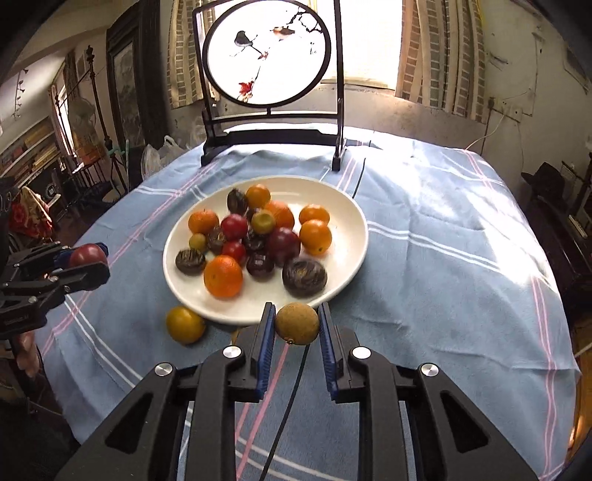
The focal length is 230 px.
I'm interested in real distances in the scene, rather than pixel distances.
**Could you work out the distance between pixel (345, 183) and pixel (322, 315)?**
13.8 inches

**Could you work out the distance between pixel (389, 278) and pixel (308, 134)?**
15.5 inches

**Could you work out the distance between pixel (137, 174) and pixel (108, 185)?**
49.3 inches

